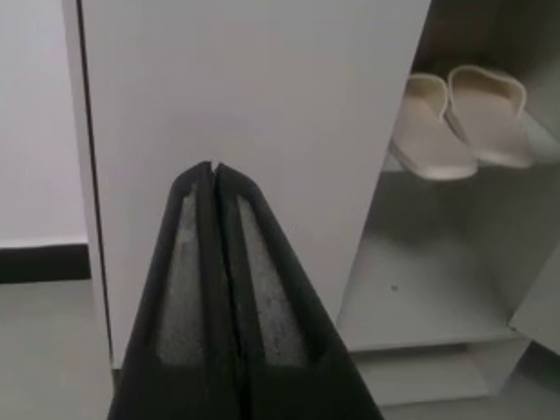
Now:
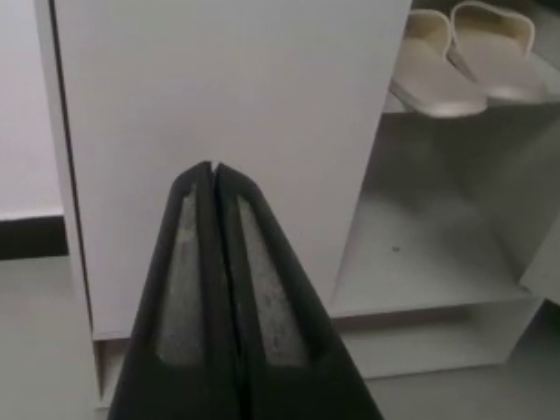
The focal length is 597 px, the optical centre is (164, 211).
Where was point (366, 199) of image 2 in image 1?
[370, 234]
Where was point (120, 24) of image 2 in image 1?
[149, 109]
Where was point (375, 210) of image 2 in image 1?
[378, 249]
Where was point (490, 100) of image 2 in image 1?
[480, 165]
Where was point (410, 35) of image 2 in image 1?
[410, 93]
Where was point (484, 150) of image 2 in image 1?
[481, 195]
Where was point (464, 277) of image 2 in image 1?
[458, 316]
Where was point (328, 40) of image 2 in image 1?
[331, 121]
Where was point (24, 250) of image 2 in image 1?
[48, 274]
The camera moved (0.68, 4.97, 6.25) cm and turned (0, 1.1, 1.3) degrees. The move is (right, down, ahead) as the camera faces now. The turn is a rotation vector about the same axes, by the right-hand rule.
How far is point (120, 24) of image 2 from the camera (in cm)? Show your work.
Same point in image 1: (149, 109)
Lens distortion: small
Without the rotation = (149, 109) rotated by (0, -1.1, -1.3) degrees = (135, 109)
Parallax in y = 109 − 24 = 85 px
Pixels from centre = 109 − 211 = -102 px
Depth = (focal length × move down − pixels from centre × move ahead) / parallax = (597 × 4.97 − (-102) × 6.25) / 85 = (2967.09 − (-637.5)) / 85 = 3604.59 / 85 = 42.4 cm
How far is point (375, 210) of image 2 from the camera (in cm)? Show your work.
Same point in image 1: (378, 249)
Lens distortion: small
Without the rotation = (378, 249) rotated by (0, -1.1, -1.3) degrees = (366, 244)
Parallax in y = 244 − 210 = 34 px
Pixels from centre = 244 − 211 = 33 px
Depth = (focal length × move down − pixels from centre × move ahead) / parallax = (597 × 4.97 − 33 × 6.25) / 34 = (2967.09 − 206.25) / 34 = 2760.84 / 34 = 81.2 cm
